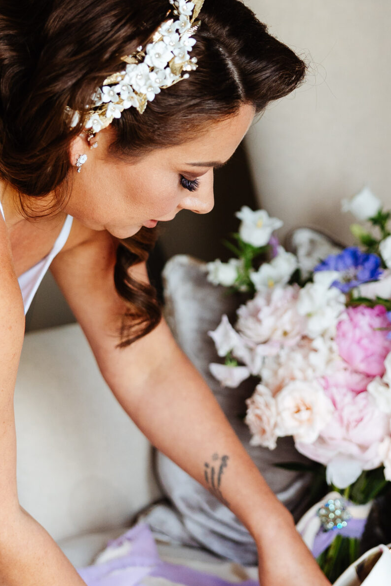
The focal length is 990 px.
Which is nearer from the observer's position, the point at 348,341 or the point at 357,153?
the point at 348,341

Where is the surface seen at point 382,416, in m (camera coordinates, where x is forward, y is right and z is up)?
(1.31, 0.24, -0.16)

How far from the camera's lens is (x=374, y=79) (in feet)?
5.72

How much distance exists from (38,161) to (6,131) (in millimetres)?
46

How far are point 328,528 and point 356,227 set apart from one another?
0.47m

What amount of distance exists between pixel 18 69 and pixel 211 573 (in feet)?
2.83

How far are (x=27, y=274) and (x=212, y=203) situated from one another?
0.34m

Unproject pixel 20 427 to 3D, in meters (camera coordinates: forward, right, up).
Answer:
(1.55, -0.27, -0.20)

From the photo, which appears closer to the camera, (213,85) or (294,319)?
(213,85)

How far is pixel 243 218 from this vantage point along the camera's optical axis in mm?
1579

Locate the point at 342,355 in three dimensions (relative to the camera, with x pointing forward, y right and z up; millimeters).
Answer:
(1365, 201, -83)

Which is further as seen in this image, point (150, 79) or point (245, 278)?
point (245, 278)

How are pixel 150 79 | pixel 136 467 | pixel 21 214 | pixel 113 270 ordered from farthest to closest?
pixel 136 467, pixel 113 270, pixel 21 214, pixel 150 79

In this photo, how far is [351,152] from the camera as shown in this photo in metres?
1.76

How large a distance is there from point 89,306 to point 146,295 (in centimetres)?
9

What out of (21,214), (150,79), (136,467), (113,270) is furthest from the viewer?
(136,467)

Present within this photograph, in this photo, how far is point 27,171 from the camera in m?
1.03

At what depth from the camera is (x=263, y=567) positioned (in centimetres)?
130

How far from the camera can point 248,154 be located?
1.82m

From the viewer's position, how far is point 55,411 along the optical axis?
160cm

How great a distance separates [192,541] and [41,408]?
32 cm

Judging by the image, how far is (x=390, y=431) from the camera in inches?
51.9

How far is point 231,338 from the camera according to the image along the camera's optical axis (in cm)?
148
